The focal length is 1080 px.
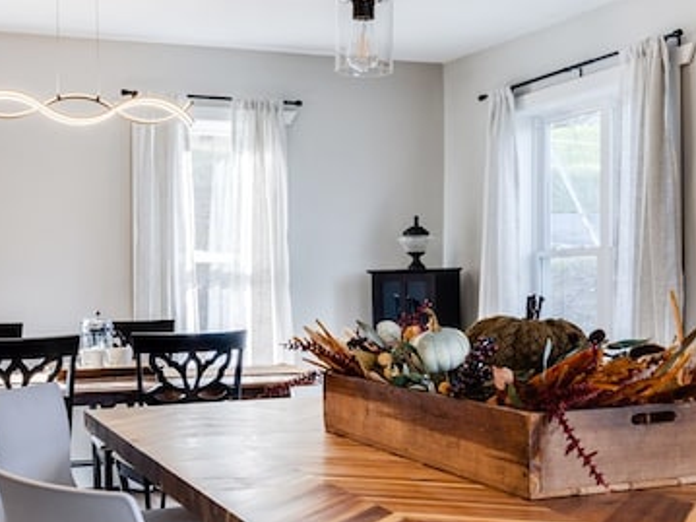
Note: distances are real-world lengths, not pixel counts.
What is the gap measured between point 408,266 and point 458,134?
0.85 m

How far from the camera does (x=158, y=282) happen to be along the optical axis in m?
5.90

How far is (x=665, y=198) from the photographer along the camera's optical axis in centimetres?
459

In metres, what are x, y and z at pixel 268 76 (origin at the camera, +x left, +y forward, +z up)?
(0.45, 6.25, 1.05)

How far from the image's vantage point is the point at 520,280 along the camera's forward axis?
5.84m

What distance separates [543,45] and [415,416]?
4346 mm

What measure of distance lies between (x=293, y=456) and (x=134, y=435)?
0.44 meters

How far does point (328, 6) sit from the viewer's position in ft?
17.2

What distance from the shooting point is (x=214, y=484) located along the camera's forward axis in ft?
4.94

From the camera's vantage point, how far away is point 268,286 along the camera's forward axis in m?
6.08

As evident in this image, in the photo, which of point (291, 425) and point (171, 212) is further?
point (171, 212)

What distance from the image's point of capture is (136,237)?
5869mm

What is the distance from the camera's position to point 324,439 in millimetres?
1871

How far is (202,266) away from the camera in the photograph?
605 cm

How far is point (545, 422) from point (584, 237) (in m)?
4.28

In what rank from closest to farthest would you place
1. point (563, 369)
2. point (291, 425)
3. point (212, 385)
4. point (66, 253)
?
point (563, 369)
point (291, 425)
point (212, 385)
point (66, 253)

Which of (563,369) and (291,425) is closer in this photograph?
(563,369)

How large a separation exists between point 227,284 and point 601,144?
2.20 m

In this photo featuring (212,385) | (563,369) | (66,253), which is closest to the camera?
(563,369)

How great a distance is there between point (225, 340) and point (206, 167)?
7.68ft

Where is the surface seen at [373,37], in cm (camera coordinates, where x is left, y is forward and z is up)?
(-6, 266, 54)

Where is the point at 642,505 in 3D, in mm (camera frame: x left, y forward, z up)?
(-355, 1289, -294)

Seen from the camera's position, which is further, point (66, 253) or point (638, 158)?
point (66, 253)
